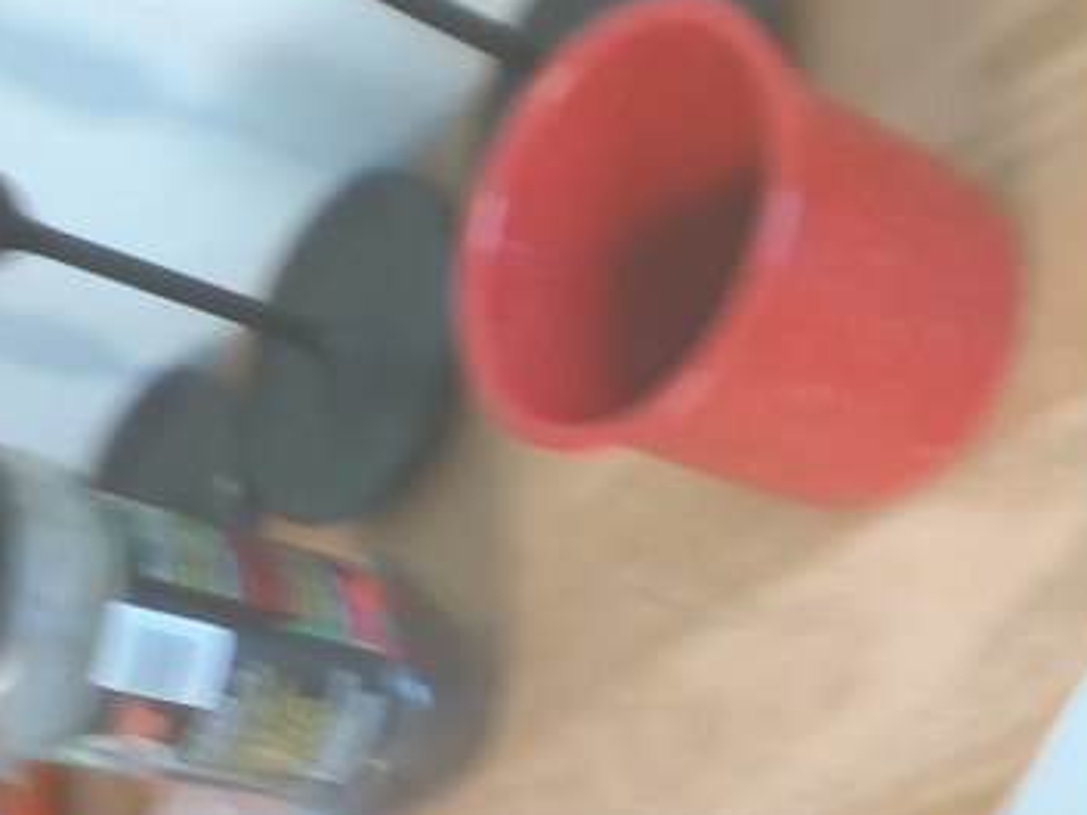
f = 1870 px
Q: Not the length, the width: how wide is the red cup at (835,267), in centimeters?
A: Just about 7.3 cm.
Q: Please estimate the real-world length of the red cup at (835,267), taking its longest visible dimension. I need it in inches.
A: I'd guess 4.1 in.
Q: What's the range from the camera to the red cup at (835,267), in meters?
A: Roughly 0.317 m from the viewpoint.
